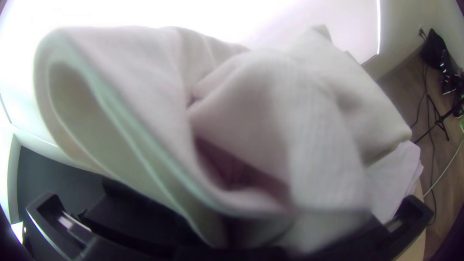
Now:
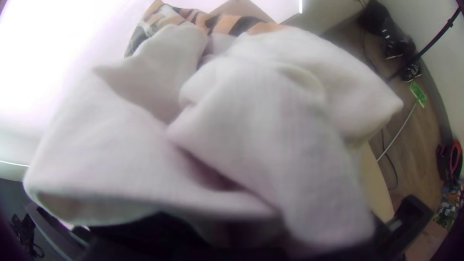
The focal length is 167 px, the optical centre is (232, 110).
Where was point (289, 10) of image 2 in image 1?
[370, 52]
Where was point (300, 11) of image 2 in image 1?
[377, 53]
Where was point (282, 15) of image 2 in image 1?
[363, 58]
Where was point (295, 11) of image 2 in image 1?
[373, 52]
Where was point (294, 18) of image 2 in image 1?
[371, 59]
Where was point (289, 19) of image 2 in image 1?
[368, 60]
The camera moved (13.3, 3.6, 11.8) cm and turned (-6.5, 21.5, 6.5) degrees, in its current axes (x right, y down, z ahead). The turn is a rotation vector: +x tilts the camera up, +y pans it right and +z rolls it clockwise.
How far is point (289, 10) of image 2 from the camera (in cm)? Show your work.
Match in image 1: (370, 52)
Lens distortion: too large to triangulate
Depth by eye ≈ 65.2 cm
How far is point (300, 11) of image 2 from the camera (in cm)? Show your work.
Match in image 1: (377, 53)
Lens distortion: too large to triangulate
Depth by eye ≈ 68.3 cm
